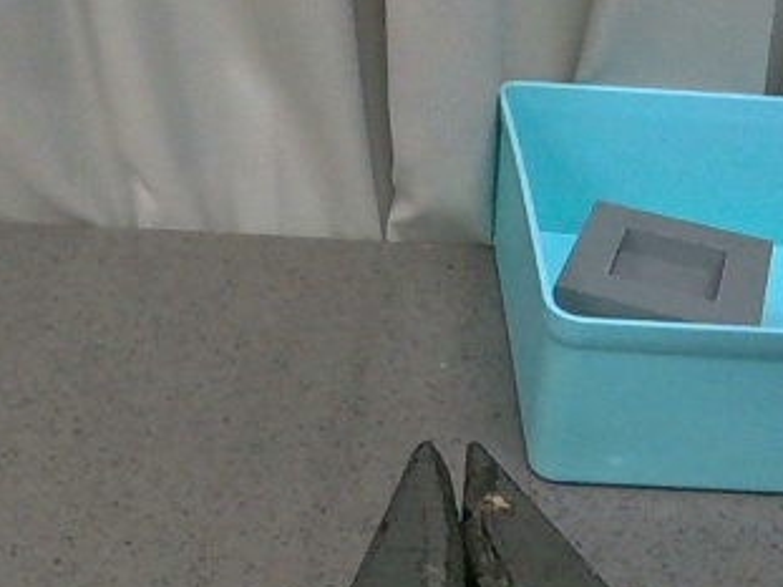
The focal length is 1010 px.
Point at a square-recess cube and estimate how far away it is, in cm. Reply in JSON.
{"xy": [638, 265], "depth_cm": 49.1}
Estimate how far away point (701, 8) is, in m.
0.569
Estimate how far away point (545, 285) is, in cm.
42.4
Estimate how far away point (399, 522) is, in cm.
8.5
